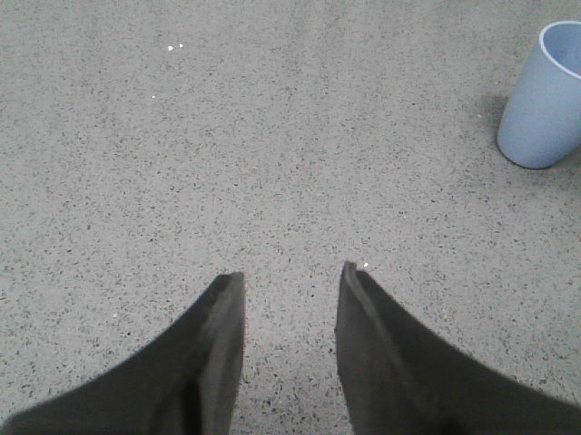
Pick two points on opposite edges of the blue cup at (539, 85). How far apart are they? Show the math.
Physical size ~ 11.4 cm
Edge pixels: (539, 35), (539, 168)
Size in pixels = 168 - 35 = 133 px
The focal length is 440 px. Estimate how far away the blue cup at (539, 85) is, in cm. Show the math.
Distance = focal length * physical size / size in pixels = 440 * 11.4 / 133 = 37.7 cm
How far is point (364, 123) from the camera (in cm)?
42.3
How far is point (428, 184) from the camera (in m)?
0.38
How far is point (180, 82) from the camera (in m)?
0.44
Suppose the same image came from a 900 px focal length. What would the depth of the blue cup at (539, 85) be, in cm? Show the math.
Distance = focal length * physical size / size in pixels = 900 * 11.4 / 133 = 77.1 cm
